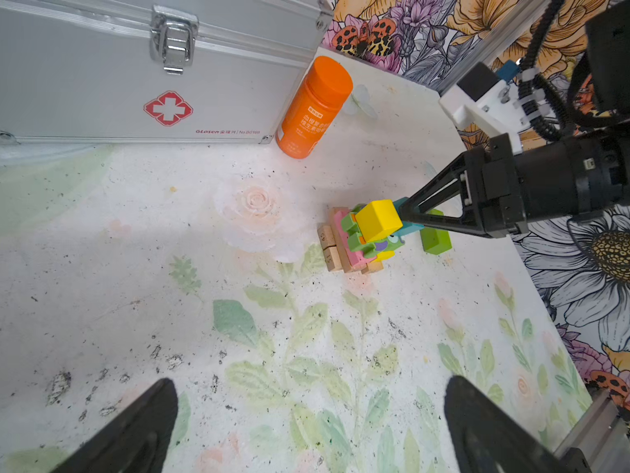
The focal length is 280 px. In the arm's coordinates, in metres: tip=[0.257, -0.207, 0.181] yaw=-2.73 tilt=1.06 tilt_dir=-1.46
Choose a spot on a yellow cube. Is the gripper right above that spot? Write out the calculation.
Yellow cube: pixel (378, 219)
Going straight down, the gripper lands at: (212, 403)
Gap right in the picture ≈ 0.115 m
Gap up in the picture ≈ 0.145 m
Picture right, in the arm's axes = (cos(yaw), sin(yaw)) = (cos(-2.73), sin(-2.73)) = (-0.916, -0.400)
Picture up, in the arm's axes = (-sin(yaw), cos(yaw)) = (0.400, -0.916)
Move = gap right × picture right + gap up × picture up = 0.115 × (-0.916, -0.400) + 0.145 × (0.400, -0.916) = (-0.047, -0.179) m
New position = tip + move = (0.257, -0.207) + (-0.047, -0.179) = (0.210, -0.386) m
Distance to move = √((-0.047)² + (-0.179)²) = 0.185 m
Lined up (within 0.02 m)? 0.185 ≥ 0.02, so no
